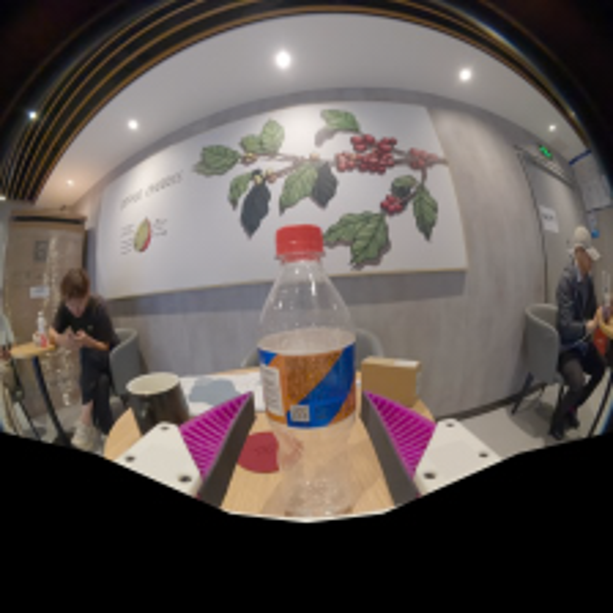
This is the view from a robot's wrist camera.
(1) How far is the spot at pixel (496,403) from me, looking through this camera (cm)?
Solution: I'd say 127.7 centimeters.
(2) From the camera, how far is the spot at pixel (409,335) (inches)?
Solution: The depth is 51.8 inches.
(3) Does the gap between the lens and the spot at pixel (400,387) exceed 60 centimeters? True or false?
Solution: false
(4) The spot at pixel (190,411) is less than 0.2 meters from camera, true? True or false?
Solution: false
